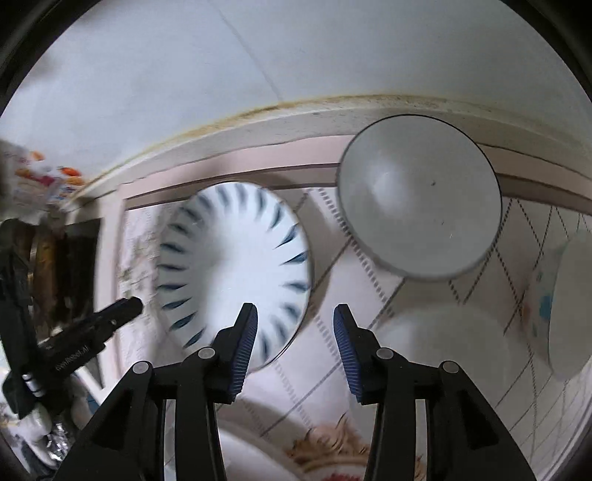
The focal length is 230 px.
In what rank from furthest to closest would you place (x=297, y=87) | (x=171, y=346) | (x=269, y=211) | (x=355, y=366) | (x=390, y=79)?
1. (x=171, y=346)
2. (x=269, y=211)
3. (x=297, y=87)
4. (x=390, y=79)
5. (x=355, y=366)

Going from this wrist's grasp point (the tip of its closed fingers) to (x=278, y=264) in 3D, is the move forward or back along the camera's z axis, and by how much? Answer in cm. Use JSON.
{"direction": "forward", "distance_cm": 7.5}

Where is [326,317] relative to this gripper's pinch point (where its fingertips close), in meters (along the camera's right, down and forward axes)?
(0.025, 0.019, 0.055)

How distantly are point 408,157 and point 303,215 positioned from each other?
0.109 meters

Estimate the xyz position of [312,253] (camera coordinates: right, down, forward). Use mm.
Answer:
(15, 2, 196)

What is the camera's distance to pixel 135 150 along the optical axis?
0.241 meters

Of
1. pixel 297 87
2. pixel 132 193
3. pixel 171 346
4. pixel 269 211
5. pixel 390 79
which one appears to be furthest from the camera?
pixel 132 193

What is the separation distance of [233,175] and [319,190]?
0.100 metres

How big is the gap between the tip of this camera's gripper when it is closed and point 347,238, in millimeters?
86

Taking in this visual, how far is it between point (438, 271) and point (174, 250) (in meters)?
0.249

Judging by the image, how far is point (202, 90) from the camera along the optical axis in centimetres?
15.0

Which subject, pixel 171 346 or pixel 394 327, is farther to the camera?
pixel 171 346

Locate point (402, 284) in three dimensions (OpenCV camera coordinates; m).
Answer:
(0.085, 0.026, 0.167)

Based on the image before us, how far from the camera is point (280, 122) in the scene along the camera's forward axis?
0.184 meters

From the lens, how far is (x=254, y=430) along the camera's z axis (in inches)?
7.57

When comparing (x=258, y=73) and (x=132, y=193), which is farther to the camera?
(x=132, y=193)

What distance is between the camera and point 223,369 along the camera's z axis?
0.233 ft

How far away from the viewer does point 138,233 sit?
29.2 centimetres

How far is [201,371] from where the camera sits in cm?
6.5

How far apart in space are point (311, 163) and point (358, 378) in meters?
0.186

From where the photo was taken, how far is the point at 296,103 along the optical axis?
0.169 m

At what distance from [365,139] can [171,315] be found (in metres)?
0.249

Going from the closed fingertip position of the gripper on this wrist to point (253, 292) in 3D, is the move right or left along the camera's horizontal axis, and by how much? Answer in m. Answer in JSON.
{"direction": "left", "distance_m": 0.040}

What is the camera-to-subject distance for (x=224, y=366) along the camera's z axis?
0.072 meters

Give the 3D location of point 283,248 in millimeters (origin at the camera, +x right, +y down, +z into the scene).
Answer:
(-10, -3, 204)

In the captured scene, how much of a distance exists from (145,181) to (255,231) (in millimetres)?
240

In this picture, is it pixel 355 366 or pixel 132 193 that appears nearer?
pixel 355 366
